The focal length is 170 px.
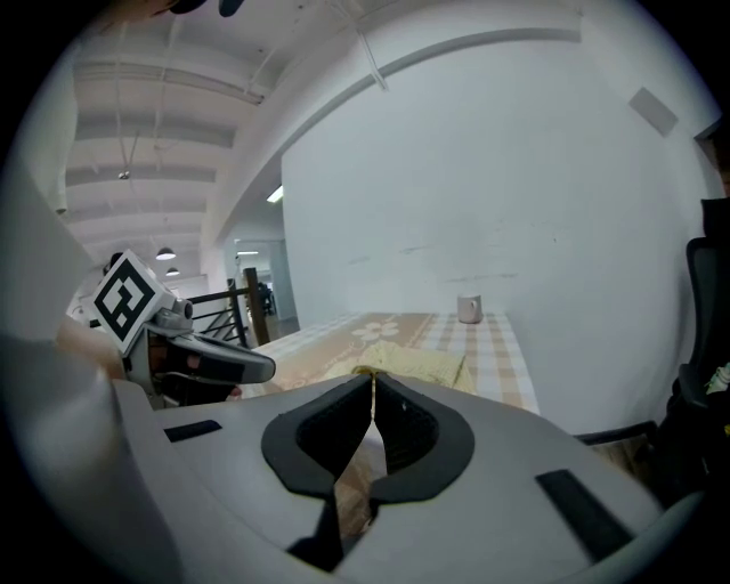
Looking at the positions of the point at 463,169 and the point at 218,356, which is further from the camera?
the point at 463,169

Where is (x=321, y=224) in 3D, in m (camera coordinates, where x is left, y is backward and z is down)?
(0.321, -1.021, -0.419)

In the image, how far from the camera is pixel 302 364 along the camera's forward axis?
43.3 cm

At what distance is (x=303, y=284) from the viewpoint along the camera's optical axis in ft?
3.981

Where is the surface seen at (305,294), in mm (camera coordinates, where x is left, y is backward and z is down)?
(494, -1223, 31)

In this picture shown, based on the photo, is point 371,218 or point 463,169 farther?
point 371,218

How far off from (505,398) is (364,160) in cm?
106.7

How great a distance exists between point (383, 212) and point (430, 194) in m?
0.233

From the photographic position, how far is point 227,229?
2.477m

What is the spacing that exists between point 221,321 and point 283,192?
2774 mm

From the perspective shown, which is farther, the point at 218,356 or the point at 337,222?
the point at 337,222

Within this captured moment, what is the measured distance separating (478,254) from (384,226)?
0.432 m

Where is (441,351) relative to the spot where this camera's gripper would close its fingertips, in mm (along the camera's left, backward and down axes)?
(-179, -289, 98)

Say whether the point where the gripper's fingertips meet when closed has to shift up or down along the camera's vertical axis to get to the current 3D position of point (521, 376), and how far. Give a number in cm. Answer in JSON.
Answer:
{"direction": "down", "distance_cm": 10.2}

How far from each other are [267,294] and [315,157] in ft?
15.520

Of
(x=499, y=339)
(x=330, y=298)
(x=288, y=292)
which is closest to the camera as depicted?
(x=499, y=339)

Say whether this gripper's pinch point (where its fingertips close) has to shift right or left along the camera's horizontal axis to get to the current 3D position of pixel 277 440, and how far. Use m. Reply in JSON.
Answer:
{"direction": "left", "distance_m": 0.024}

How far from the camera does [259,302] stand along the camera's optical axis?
2.080m

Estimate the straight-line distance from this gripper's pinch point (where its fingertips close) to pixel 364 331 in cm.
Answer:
54.1

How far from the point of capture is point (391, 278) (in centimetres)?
81.6

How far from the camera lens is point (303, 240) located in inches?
44.82

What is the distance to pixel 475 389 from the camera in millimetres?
244

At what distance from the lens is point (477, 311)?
0.517m

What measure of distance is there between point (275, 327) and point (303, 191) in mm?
3780

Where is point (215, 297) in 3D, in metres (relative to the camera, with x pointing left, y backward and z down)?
(1.845, -1.613, 0.076)

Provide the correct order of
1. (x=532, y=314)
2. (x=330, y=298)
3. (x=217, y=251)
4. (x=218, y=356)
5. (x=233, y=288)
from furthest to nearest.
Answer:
(x=217, y=251) > (x=233, y=288) > (x=330, y=298) > (x=532, y=314) > (x=218, y=356)

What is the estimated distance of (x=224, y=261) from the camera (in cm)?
333.9
